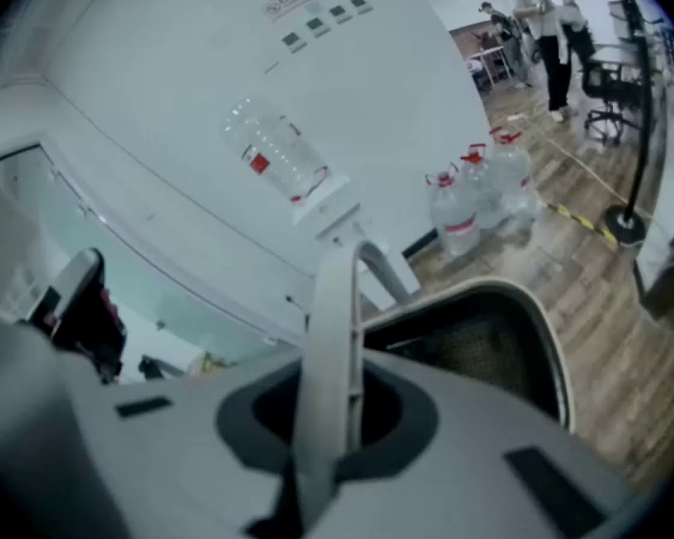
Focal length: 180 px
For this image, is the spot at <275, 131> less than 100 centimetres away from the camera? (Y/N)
Y.
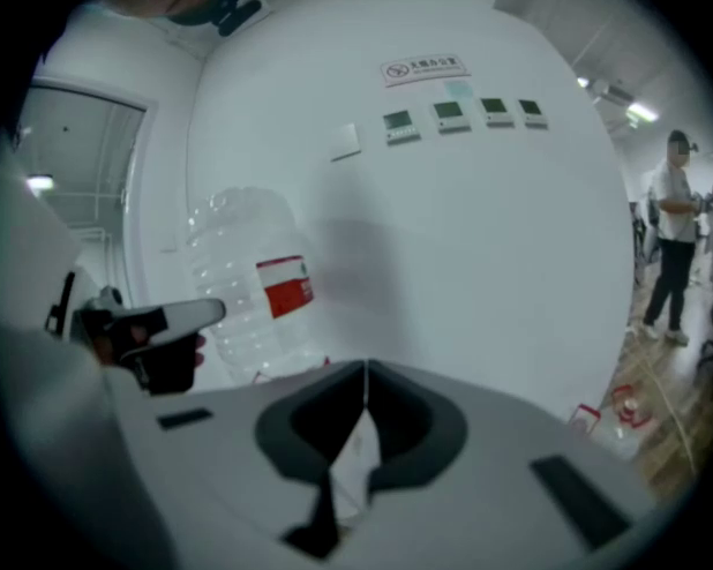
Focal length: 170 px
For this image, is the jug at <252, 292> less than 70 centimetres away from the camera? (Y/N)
Y.
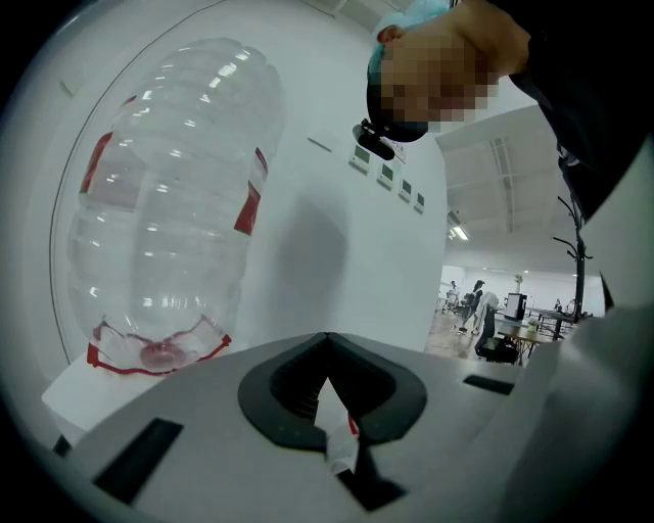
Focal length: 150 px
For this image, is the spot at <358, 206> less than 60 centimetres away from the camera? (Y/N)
Y.
